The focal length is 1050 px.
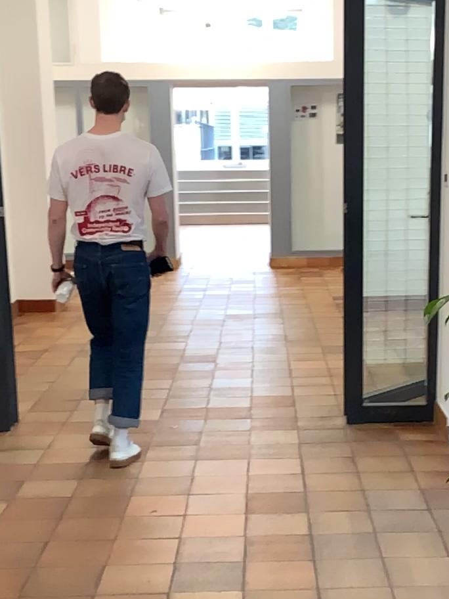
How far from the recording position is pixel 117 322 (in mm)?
4870

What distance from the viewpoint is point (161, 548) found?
3869 mm

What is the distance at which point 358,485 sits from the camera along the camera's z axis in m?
4.46

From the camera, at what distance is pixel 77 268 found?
4.90 meters
